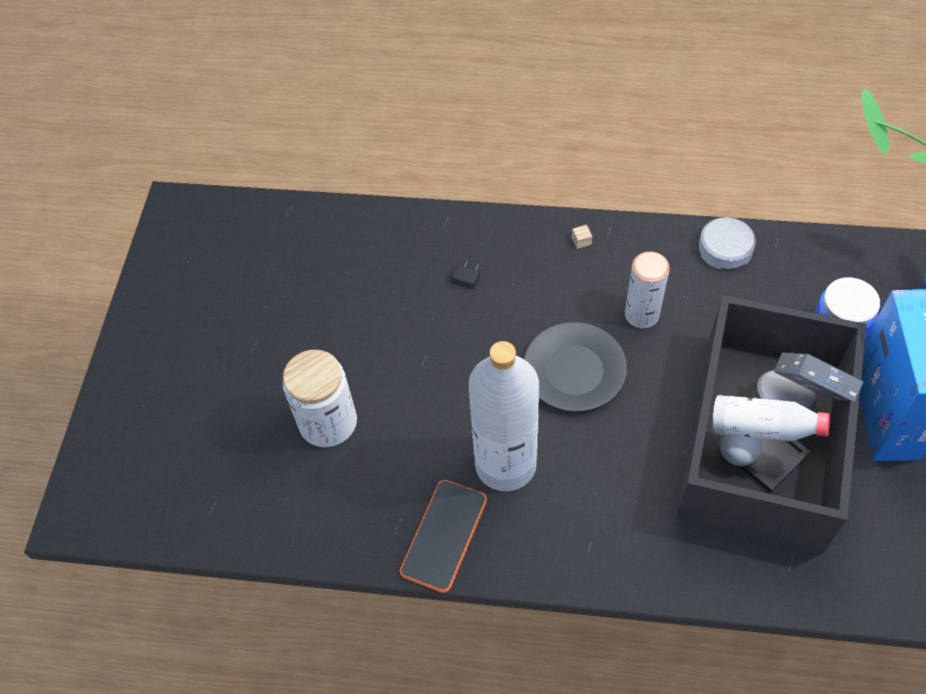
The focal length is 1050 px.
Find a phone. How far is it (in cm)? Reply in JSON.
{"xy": [443, 536], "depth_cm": 144.3}
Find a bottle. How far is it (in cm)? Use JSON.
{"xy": [504, 418], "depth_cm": 129.1}
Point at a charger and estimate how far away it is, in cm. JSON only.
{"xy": [466, 276], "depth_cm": 165.5}
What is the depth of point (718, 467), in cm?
148.3
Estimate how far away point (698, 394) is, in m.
1.547
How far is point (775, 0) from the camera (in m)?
2.873
